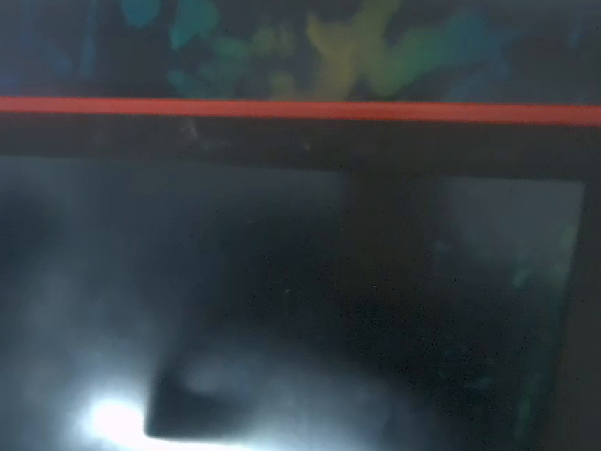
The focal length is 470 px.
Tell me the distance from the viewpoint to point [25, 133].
9.9 centimetres.

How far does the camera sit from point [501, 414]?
9.4 centimetres.

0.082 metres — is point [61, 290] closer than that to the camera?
No.

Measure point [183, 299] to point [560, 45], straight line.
8.4 centimetres.

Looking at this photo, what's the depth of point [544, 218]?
8.8 centimetres.

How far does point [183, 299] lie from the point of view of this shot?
10.0 centimetres.

